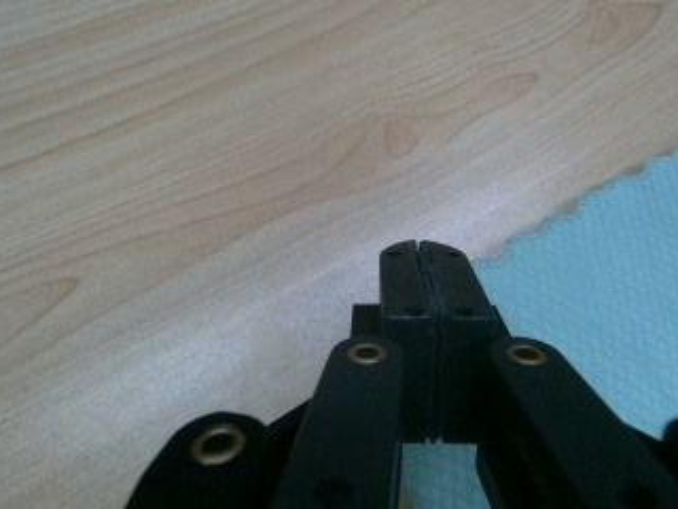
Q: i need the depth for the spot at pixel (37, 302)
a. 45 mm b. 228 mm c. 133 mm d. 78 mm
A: c
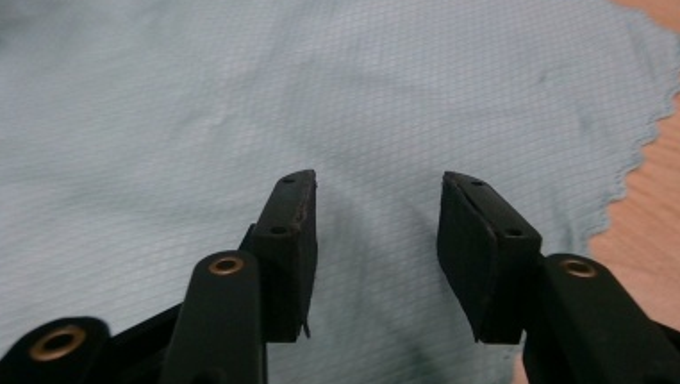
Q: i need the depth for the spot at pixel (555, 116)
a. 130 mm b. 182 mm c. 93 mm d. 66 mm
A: a
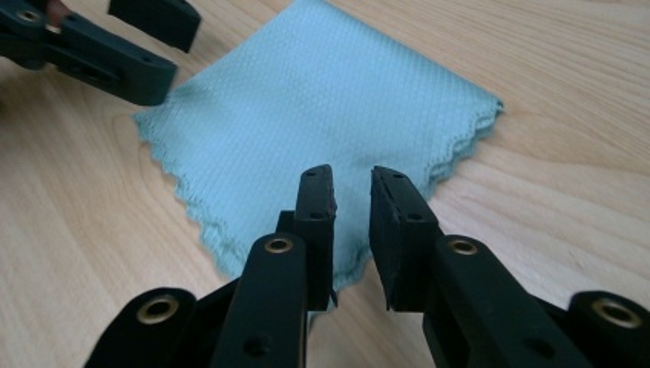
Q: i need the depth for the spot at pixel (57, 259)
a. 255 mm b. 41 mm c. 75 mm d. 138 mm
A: d
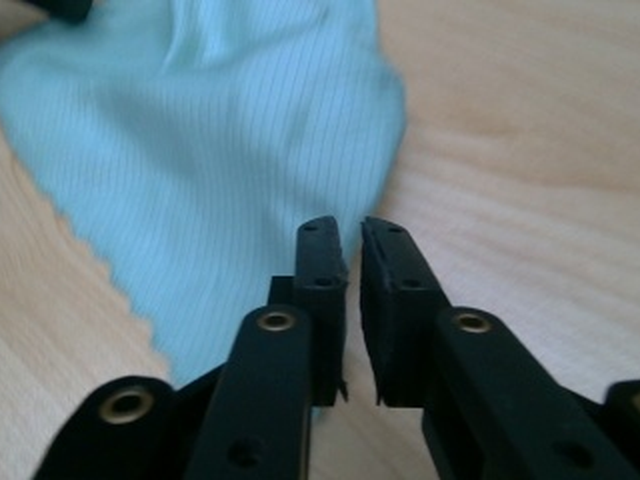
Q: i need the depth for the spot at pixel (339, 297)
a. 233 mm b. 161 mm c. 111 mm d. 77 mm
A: d
